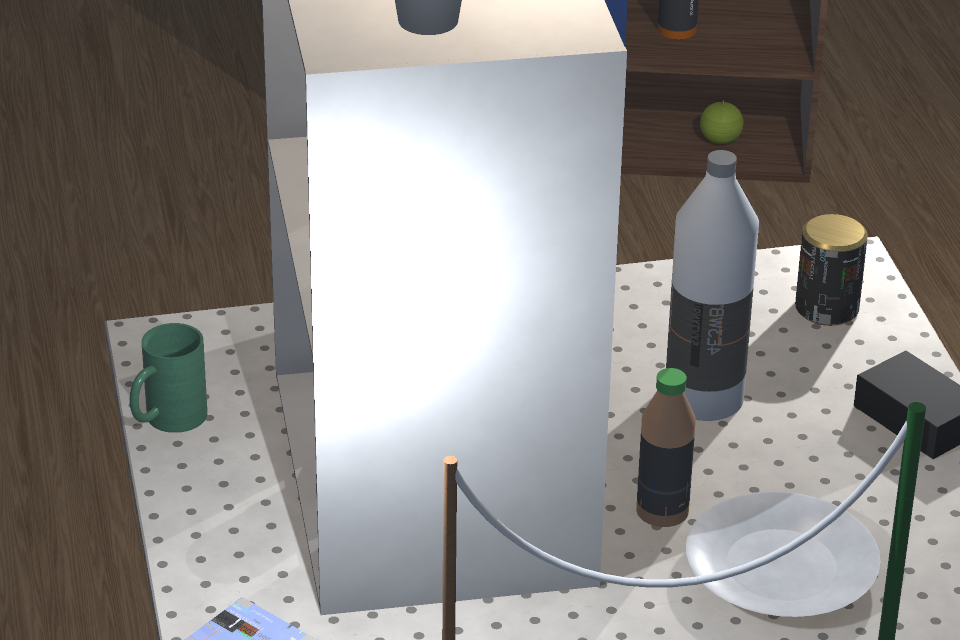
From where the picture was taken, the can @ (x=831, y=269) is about 10.1 feet away.
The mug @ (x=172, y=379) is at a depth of 9.5 feet.
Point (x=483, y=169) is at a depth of 8.0 feet.
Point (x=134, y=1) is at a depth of 17.1 feet.
